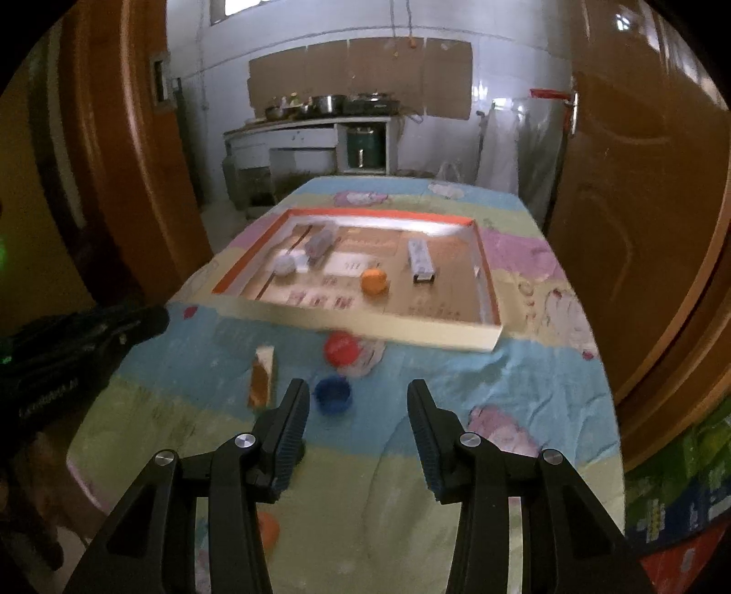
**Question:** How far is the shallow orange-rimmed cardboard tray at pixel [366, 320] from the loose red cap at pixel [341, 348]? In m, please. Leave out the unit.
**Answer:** 0.034

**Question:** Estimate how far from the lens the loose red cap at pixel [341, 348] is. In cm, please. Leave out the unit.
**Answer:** 24.8

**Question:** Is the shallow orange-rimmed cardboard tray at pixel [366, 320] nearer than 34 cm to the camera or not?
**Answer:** yes

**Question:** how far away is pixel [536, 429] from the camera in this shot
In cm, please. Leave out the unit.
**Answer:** 18.6

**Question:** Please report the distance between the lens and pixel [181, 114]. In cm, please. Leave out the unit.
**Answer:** 178.3

